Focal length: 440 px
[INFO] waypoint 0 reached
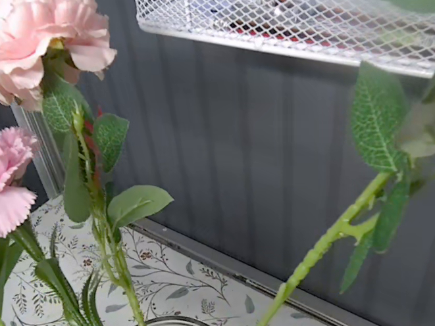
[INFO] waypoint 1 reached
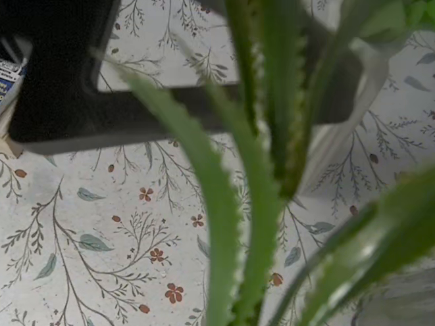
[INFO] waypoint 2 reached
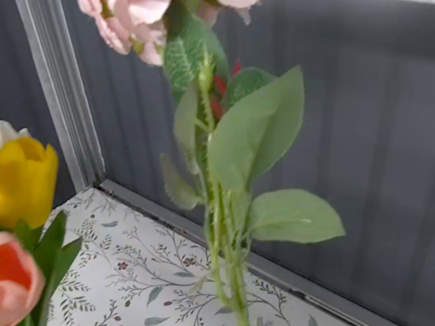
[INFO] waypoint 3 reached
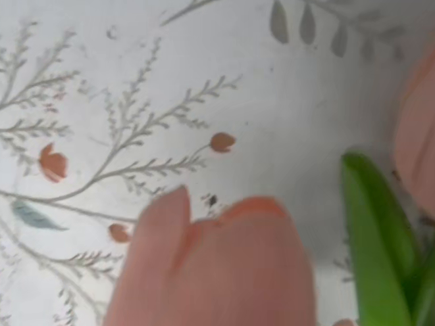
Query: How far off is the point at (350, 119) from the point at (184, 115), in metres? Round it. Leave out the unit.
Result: 0.04
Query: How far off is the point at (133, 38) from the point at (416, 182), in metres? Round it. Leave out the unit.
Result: 0.08
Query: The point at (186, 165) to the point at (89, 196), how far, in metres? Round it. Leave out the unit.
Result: 0.04
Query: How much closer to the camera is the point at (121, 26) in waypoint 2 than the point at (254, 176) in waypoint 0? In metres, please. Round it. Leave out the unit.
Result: 0.34
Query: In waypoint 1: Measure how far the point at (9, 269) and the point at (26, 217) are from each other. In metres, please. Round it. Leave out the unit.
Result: 0.05
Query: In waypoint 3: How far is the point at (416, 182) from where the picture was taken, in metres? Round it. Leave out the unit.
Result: 0.09
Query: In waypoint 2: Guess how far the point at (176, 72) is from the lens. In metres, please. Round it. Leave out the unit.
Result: 0.20
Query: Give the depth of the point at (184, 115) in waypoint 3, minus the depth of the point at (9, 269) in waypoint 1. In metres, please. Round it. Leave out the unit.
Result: -0.24
